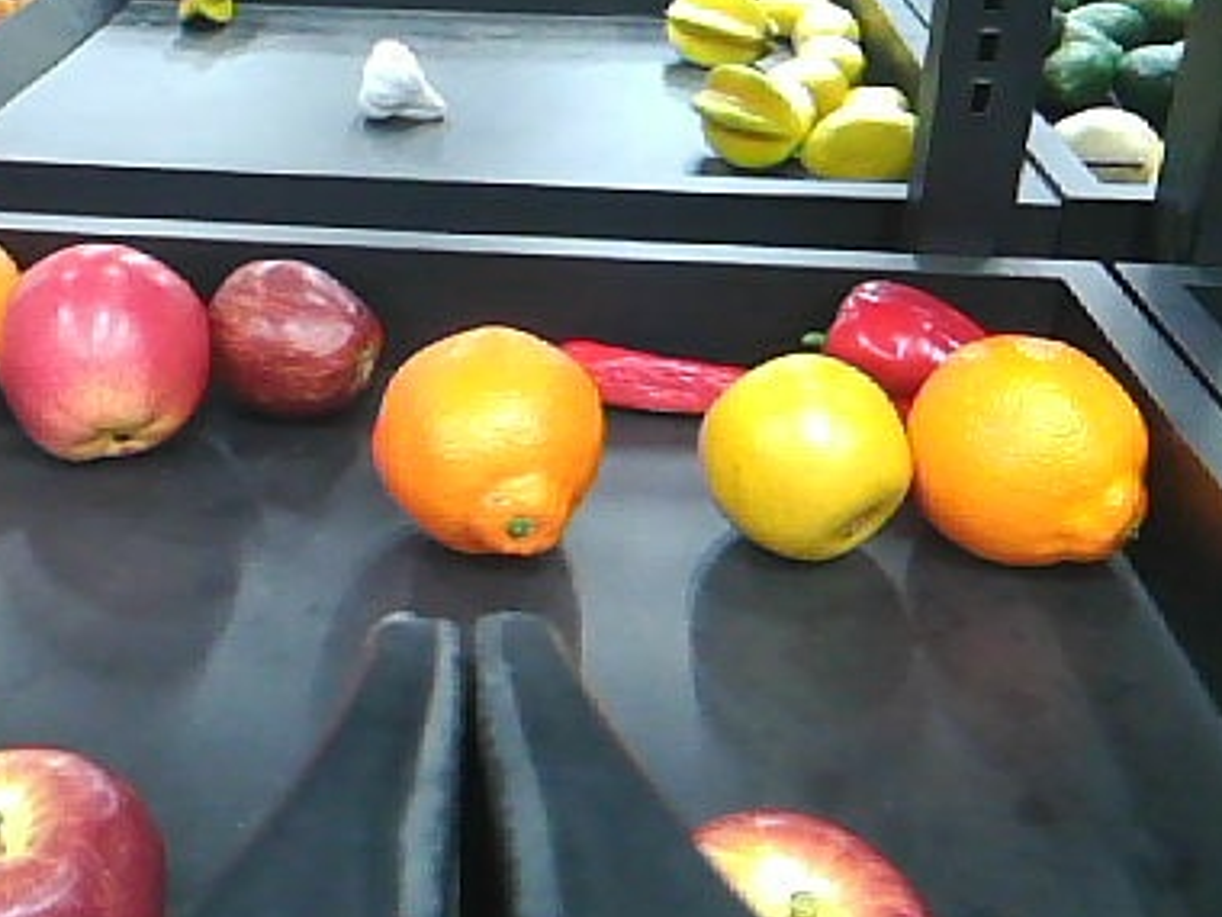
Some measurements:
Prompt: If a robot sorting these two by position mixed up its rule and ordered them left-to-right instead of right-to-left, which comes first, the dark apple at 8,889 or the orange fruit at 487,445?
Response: the dark apple

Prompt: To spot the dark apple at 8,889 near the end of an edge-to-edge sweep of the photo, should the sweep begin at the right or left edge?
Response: right

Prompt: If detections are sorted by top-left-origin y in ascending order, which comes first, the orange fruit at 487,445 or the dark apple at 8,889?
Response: the orange fruit

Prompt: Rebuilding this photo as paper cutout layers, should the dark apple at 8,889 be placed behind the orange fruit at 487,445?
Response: no

